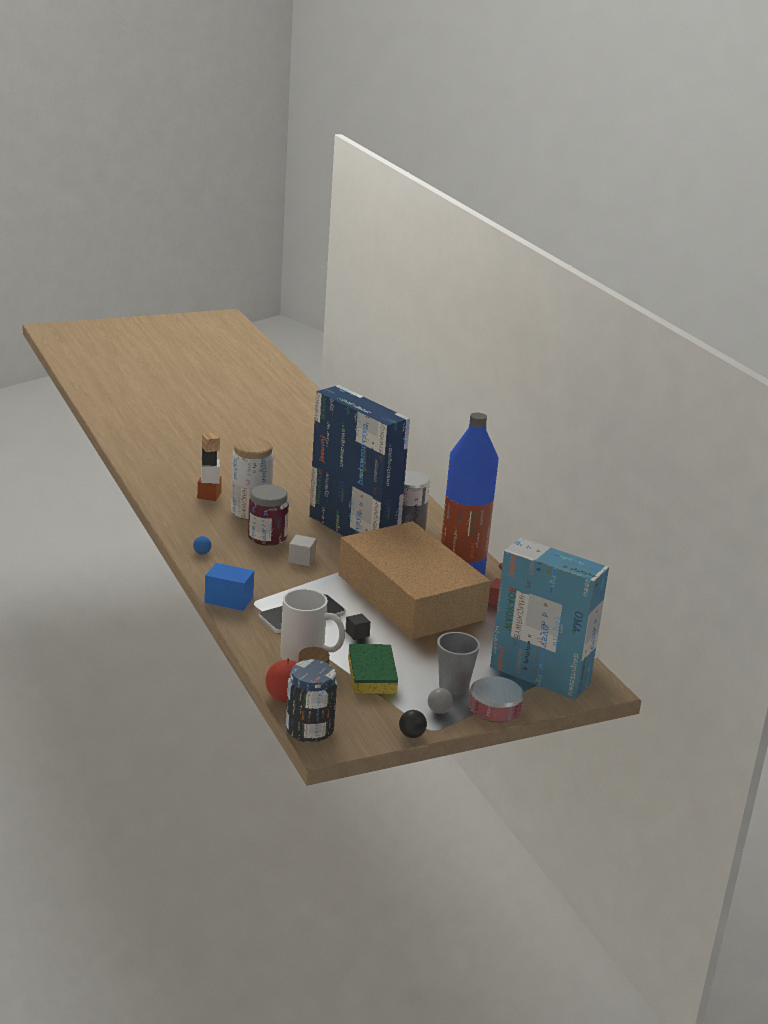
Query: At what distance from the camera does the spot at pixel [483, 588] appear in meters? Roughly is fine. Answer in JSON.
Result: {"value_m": 2.5}
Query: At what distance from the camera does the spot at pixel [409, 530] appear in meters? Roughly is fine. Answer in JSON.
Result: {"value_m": 2.6}
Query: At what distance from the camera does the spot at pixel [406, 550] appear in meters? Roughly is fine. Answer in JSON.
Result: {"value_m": 2.6}
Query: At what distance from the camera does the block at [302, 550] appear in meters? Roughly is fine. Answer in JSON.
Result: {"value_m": 2.6}
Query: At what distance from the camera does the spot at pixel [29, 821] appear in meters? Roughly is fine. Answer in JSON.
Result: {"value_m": 3.3}
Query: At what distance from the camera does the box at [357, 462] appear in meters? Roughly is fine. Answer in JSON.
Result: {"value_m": 2.7}
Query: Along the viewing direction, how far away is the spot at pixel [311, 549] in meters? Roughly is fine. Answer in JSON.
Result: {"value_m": 2.6}
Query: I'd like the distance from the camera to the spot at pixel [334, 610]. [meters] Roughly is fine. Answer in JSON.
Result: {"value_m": 2.5}
